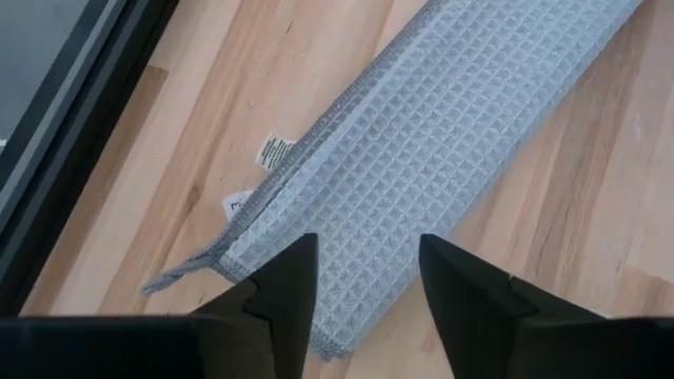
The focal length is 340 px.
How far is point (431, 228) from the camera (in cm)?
16.1
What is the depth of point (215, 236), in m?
0.18
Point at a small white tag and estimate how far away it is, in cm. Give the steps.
Position in the image: (277, 146)
Edge pixels: (262, 166), (281, 139)
Span in the image = √((281 - 262)² + (166 - 139)²) = 33 px
Real span ≈ 1.9 cm
Distance from the camera = focal length · real span / span in the image = 340 · 1.9 / 33 = 19.6 cm
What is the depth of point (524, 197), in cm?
17.8
